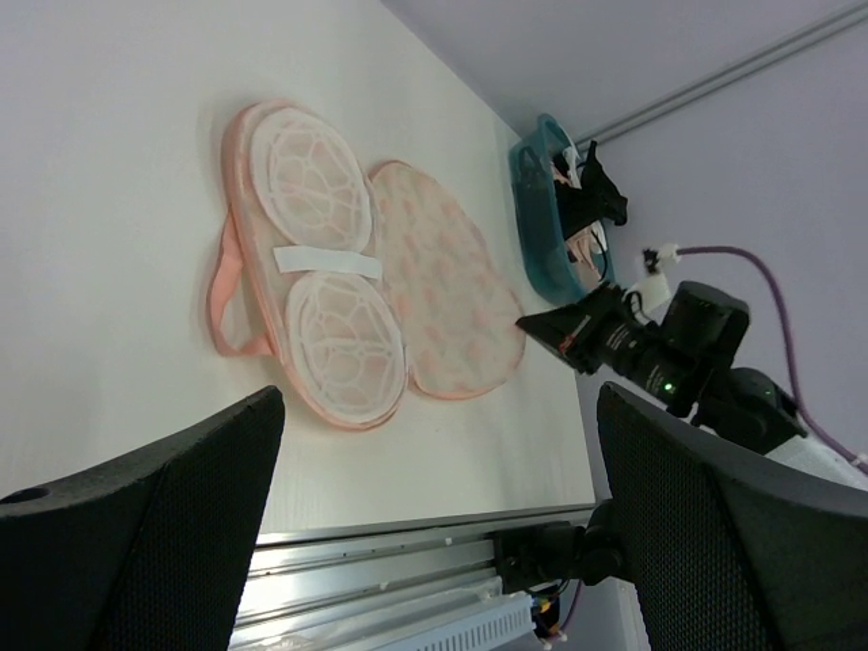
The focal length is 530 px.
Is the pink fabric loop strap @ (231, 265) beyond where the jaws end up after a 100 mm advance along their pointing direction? yep
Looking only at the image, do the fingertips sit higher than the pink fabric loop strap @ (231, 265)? nope
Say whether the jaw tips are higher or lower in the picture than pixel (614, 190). lower
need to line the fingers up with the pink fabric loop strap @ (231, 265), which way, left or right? left
